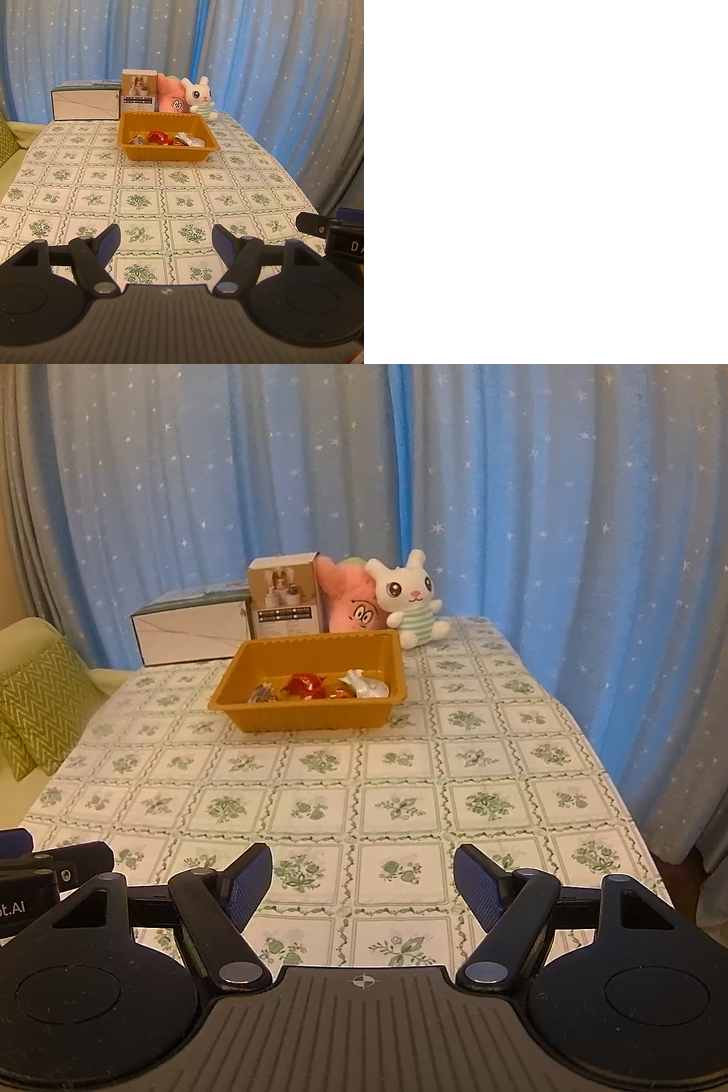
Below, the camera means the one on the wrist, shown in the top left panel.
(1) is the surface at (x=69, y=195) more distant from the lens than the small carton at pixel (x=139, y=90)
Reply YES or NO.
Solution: NO
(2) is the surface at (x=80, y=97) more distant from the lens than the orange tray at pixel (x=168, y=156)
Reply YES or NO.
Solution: YES
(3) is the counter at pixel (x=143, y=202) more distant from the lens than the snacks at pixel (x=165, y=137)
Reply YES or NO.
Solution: NO
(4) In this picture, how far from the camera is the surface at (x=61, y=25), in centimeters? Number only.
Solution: 74.5
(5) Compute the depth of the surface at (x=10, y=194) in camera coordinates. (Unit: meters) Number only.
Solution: 0.374
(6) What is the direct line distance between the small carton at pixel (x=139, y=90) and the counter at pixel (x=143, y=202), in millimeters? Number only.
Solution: 476
